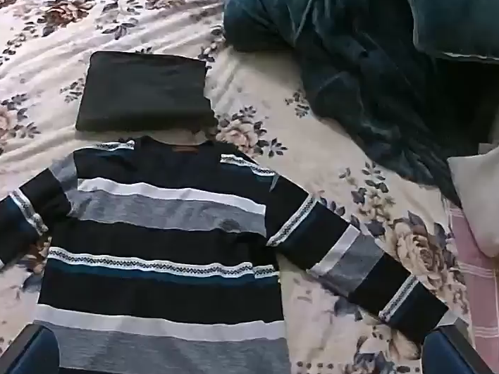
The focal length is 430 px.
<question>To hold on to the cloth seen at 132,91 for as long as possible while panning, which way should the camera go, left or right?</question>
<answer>left</answer>
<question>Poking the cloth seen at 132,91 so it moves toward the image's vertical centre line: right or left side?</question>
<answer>left</answer>
